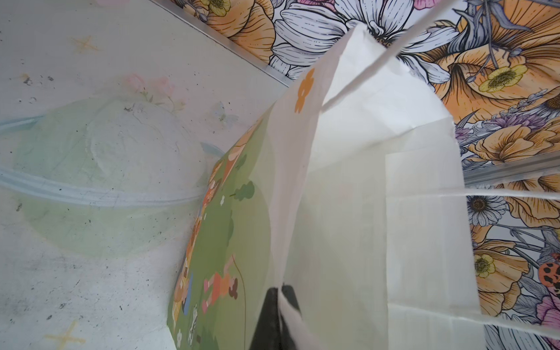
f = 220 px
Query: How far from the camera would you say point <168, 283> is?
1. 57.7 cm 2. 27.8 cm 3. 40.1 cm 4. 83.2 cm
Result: 2. 27.8 cm
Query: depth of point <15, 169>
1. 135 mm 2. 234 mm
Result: 2. 234 mm
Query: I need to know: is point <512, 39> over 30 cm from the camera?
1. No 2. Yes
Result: 2. Yes
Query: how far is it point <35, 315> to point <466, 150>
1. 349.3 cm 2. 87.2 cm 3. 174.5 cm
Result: 2. 87.2 cm
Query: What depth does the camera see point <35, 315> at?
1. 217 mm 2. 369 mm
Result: 1. 217 mm
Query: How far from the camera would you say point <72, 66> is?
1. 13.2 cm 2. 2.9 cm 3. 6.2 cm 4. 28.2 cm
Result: 4. 28.2 cm
